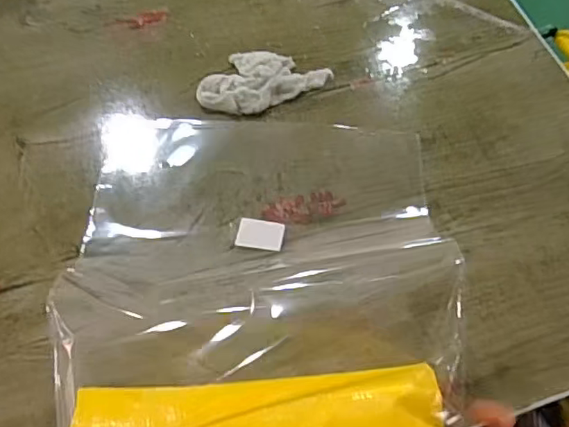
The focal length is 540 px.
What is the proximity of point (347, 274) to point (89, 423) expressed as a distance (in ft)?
0.730

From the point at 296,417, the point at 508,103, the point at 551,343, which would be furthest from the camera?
the point at 508,103

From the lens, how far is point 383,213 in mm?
493

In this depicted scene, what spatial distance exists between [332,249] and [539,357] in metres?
0.187

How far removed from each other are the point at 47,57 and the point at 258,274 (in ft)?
1.063

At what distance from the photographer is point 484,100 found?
56.5cm

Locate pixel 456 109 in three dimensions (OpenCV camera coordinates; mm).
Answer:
(176, -106, 556)

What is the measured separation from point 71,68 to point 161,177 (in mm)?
163

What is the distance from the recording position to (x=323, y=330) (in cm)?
43.9

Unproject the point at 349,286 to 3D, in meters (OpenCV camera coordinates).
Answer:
(0.053, 0.060, 0.445)

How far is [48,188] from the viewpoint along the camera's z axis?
48.7 cm

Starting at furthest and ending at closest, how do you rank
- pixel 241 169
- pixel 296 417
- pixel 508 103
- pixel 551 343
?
pixel 508 103
pixel 241 169
pixel 551 343
pixel 296 417

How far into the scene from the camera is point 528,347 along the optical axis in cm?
43.9

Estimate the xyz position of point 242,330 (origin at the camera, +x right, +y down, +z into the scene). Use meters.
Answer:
(-0.033, 0.093, 0.432)

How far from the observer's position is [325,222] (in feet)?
1.584

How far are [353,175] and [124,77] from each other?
0.825 feet

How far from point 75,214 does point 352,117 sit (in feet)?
0.910

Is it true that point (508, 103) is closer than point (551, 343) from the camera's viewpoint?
No

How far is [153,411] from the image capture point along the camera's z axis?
33.1cm

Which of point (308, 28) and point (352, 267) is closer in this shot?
point (352, 267)

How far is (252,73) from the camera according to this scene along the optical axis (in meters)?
0.543

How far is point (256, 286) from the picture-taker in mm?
444

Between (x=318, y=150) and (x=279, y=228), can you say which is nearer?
(x=279, y=228)
